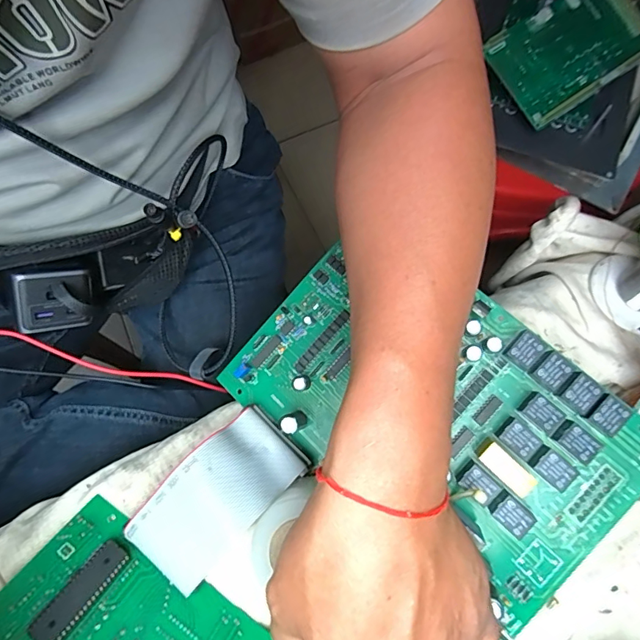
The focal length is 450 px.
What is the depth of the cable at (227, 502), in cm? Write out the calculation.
Opposite edges: (278, 430), (152, 563)
True span ≈ 10.5 cm
Apparent span = √((278 − 152)² + (563 − 430)²) = 183 px
Distance = focal length × true span / apparent span = 450 × 10.5 / 183 = 25.8 cm
